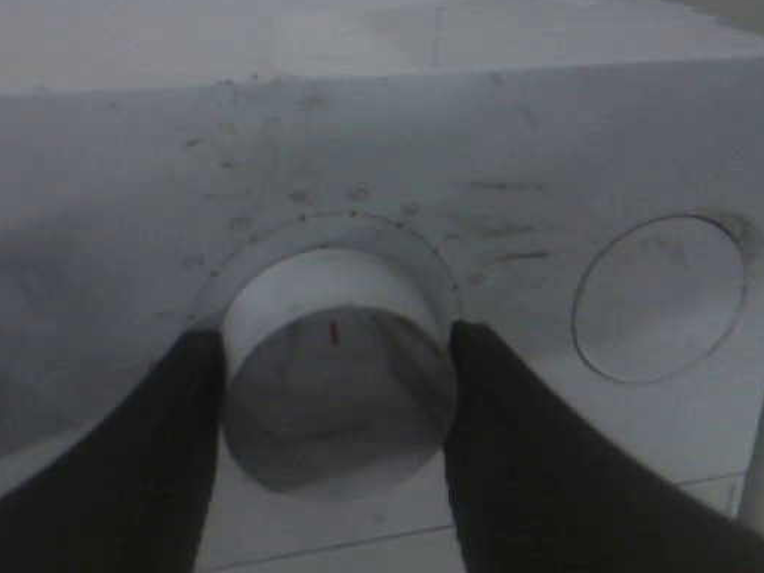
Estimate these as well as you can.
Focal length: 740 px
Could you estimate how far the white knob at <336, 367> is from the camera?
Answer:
10.7 cm
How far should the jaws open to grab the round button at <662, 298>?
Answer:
3.5 cm
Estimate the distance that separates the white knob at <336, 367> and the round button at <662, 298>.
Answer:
6.8 cm
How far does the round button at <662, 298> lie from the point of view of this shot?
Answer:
13.8 cm
